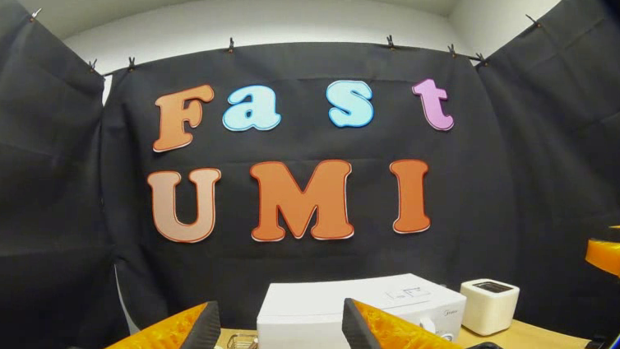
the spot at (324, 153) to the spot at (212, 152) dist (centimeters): 42.7
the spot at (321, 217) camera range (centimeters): 93.6
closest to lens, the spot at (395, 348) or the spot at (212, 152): spot at (395, 348)
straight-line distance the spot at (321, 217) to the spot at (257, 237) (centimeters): 24.5
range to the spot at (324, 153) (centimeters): 98.9
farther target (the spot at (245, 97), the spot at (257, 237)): spot at (245, 97)
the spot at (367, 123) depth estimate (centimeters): 104.5
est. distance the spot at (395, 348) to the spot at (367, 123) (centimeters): 103.2
